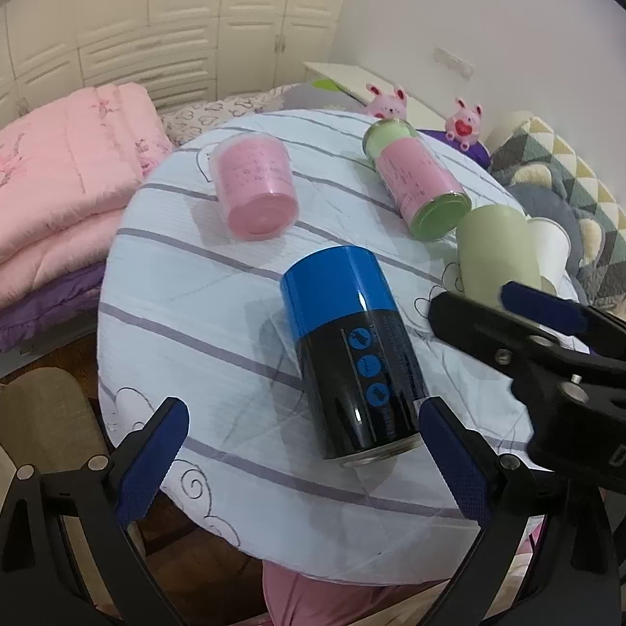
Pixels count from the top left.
Camera distance of the striped round desk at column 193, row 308?
(a) 7.6 inches (b) 16.5 inches
(a)
How wide do my fingers need to spread to hold the blue-and-black cylindrical cup?
(a) 0.9 inches (b) 0.6 inches (c) 2.2 inches (d) 1.4 inches
(c)
closer to camera: the blue-and-black cylindrical cup or the sage-green tumbler?
(a) the sage-green tumbler (b) the blue-and-black cylindrical cup
(b)
